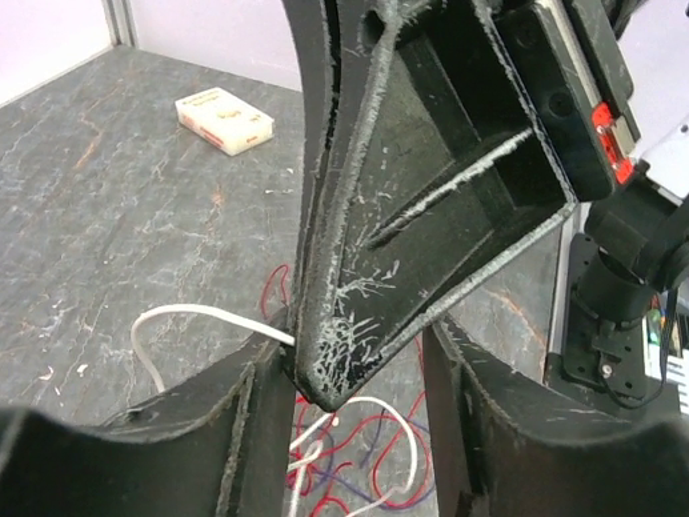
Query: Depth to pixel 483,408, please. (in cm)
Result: 7.7
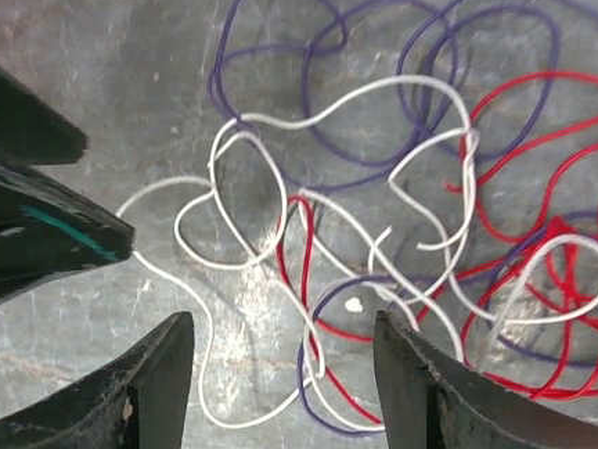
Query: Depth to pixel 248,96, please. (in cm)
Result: 23.7
